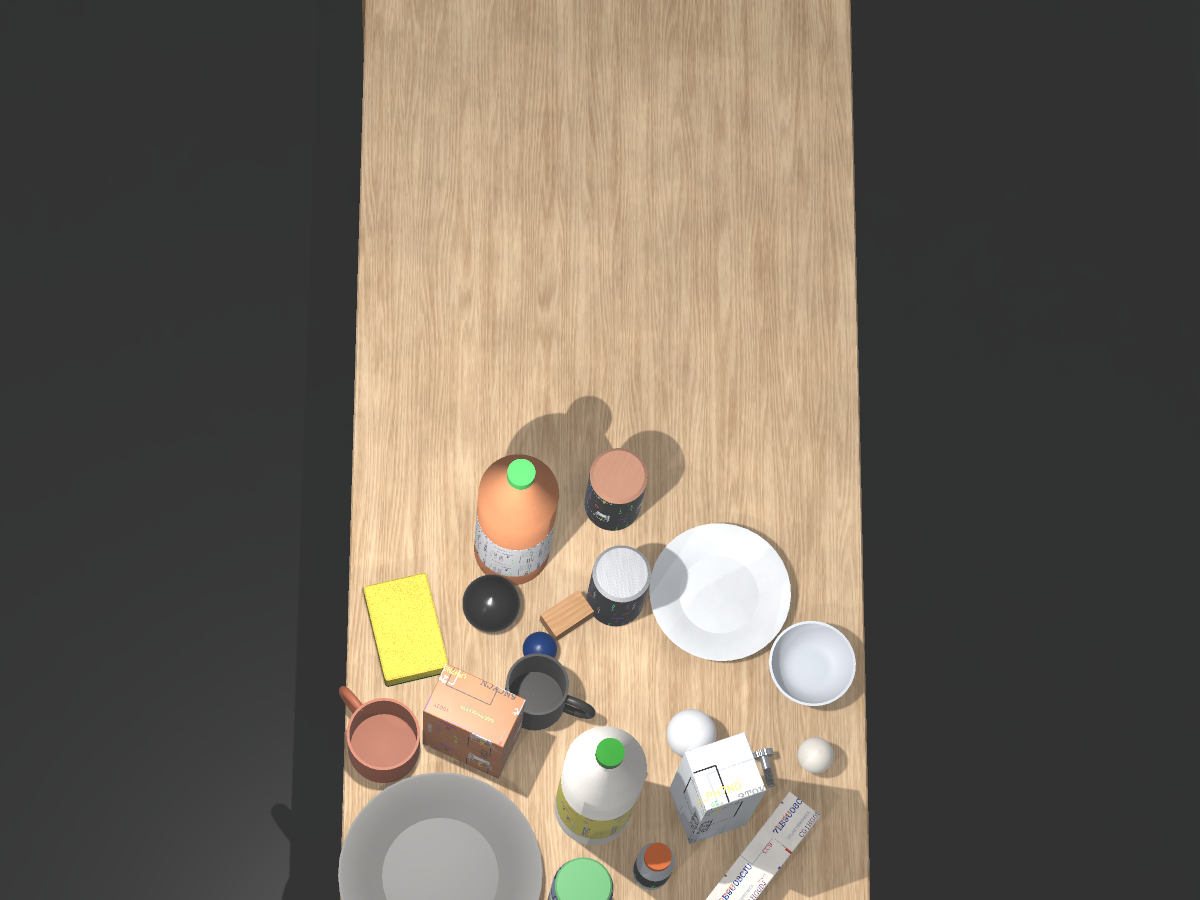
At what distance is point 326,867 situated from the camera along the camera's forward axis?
4.40 metres

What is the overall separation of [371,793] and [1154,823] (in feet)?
4.72

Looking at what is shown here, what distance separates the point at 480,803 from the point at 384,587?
10.63 inches

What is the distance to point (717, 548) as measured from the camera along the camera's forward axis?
11.884 feet

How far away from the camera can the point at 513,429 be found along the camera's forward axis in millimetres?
3658

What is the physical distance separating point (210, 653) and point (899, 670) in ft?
3.27

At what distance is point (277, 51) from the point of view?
4.76 metres

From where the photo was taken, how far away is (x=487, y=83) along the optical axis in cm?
378.5

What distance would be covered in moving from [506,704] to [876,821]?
4.001ft

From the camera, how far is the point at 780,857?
3.49 metres

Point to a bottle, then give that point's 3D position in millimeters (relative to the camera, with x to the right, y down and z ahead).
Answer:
[515,518], at (-91, 74, 3367)

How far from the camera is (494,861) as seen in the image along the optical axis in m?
3.50

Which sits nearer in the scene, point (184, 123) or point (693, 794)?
point (693, 794)

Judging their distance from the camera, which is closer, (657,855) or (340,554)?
(657,855)

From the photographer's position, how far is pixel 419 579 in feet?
11.69

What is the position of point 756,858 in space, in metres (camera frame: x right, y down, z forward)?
(0.175, 0.458, 3.489)

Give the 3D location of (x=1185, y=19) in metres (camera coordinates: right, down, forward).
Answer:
(0.915, -0.673, 4.866)

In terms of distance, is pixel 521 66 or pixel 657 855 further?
pixel 521 66
